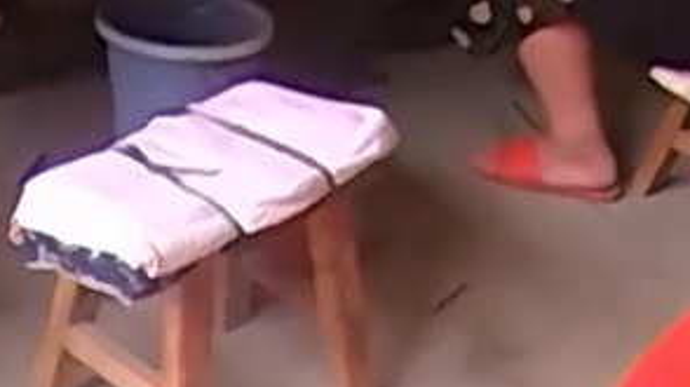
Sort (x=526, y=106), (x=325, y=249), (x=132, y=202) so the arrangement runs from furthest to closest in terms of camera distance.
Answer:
(x=526, y=106) > (x=325, y=249) > (x=132, y=202)

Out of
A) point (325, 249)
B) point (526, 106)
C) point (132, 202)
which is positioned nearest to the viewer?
point (132, 202)

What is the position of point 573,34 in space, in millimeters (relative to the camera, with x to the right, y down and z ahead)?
(353, -246, 2102)

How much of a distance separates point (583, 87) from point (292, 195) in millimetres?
940

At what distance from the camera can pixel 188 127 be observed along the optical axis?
58.56 inches

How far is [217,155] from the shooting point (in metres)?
1.456

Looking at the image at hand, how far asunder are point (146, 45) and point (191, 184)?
54.8 centimetres

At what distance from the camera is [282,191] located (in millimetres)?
1386

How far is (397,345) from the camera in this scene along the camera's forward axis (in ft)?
6.128

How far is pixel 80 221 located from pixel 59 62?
0.763 metres

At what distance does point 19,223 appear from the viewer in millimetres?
1358

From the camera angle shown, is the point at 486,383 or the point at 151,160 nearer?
the point at 151,160

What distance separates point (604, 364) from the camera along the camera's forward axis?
5.040 feet

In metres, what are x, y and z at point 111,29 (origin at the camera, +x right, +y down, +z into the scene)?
(-0.332, -0.234, 1.957)

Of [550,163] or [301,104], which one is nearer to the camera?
[301,104]

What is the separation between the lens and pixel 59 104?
2.024 metres

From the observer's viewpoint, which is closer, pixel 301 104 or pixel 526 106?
pixel 301 104

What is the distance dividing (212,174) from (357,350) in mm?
313

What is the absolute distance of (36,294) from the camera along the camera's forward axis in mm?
1870

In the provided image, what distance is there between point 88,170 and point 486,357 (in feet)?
1.981

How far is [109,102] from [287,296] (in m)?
0.496

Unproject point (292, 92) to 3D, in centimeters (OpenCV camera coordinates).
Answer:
(-6.2, -11.8, 160.2)

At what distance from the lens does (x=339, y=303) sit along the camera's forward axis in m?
1.558
